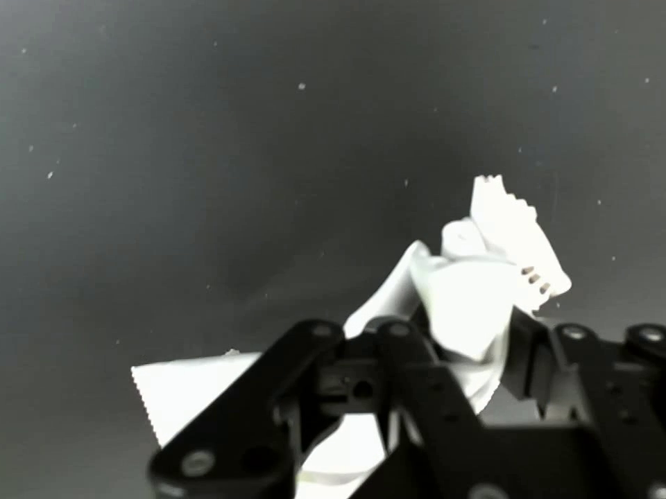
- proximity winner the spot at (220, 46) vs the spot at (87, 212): the spot at (220, 46)
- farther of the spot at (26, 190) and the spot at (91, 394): the spot at (91, 394)
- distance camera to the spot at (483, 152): 22 cm
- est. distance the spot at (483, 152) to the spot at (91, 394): 26 cm
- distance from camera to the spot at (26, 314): 28 cm
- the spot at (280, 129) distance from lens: 22 cm
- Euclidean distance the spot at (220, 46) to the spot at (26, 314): 18 cm
